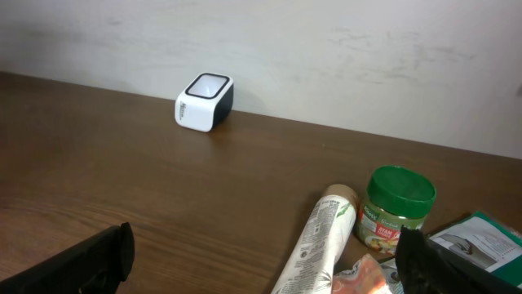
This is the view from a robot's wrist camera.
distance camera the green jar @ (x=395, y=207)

26.9 centimetres

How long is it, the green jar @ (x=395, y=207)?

9.7 centimetres

